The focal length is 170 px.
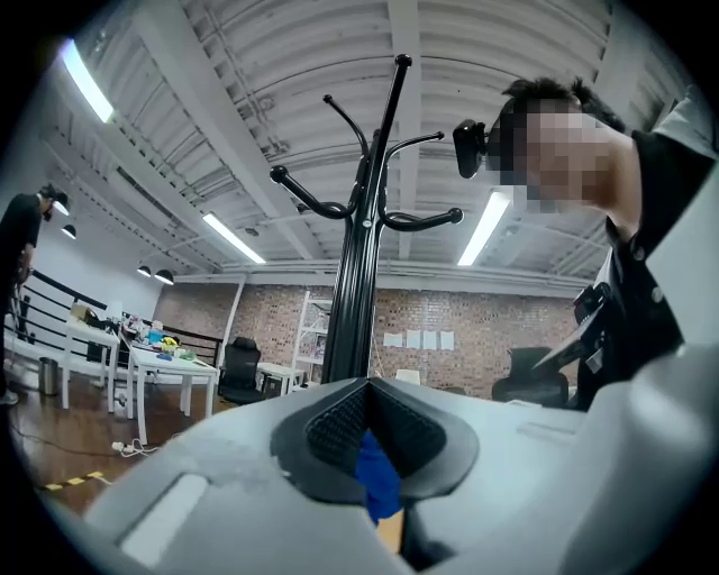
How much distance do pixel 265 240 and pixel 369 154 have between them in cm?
322.0

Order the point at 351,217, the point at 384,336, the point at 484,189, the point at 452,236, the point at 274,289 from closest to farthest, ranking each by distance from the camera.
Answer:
the point at 351,217 < the point at 484,189 < the point at 452,236 < the point at 384,336 < the point at 274,289

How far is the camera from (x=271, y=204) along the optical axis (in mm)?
1681

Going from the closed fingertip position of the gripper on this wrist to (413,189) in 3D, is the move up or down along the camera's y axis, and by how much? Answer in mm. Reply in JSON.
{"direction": "up", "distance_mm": 1095}

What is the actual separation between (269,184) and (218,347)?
3410 millimetres

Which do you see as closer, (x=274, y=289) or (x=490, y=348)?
(x=490, y=348)

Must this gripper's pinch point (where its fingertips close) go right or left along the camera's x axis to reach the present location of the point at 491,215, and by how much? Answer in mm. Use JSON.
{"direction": "right", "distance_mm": 1067}

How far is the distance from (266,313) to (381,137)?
3670mm

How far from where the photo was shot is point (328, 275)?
127.32 inches

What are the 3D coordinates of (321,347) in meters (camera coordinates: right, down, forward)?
(-0.621, 0.745, 2.250)

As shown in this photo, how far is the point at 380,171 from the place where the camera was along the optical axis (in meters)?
0.203

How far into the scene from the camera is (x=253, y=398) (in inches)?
61.56

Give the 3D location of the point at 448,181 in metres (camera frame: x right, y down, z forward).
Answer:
(0.886, -1.222, 1.534)

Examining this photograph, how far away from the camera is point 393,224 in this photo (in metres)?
0.213

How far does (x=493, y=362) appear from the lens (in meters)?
2.277

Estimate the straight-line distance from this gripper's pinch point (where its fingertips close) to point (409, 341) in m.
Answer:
2.687

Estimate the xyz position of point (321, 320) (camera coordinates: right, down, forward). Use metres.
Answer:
(-0.668, 0.399, 2.463)

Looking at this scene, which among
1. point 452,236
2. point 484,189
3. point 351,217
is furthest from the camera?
point 452,236

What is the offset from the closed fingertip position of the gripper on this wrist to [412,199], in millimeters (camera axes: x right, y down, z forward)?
(474, -1048, 1502)

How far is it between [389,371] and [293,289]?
7.730ft

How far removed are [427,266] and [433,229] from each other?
0.585m

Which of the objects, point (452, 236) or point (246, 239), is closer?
point (452, 236)

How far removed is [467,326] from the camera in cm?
254.5

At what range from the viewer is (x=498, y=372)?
220.6 cm

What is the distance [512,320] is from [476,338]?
80.8 centimetres

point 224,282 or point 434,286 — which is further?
point 224,282

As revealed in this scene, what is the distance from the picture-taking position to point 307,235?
2525mm
